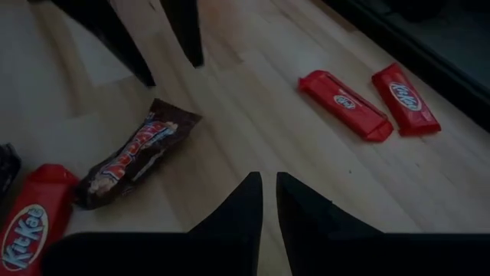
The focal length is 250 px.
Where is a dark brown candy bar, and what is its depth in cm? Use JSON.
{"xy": [111, 179], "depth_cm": 15.4}
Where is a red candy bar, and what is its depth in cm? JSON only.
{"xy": [342, 102], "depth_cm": 22.1}
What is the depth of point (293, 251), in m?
0.082
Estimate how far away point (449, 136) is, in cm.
22.3
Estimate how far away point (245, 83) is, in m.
0.237
